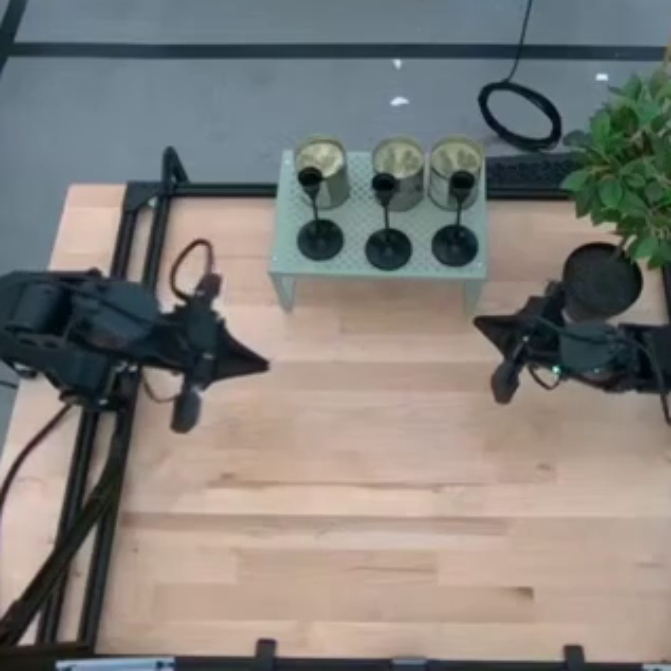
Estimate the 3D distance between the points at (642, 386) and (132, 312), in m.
0.573
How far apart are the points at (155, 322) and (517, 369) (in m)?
0.430
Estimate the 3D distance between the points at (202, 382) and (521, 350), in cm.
39.6
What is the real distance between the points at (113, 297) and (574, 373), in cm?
54.0
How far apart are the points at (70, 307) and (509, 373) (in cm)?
49.8
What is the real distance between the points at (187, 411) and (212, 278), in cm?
15.8
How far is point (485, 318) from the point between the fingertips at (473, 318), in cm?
2.1
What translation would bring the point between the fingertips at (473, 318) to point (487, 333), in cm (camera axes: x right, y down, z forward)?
1.8, 1.9, -2.1
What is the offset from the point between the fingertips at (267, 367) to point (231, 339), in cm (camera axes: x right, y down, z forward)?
-3.6, -3.5, -2.7
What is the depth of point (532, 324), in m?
0.810
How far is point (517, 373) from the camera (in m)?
0.837
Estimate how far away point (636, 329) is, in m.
0.826
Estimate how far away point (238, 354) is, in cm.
79.2
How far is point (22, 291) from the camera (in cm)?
68.9
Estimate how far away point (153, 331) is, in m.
0.726
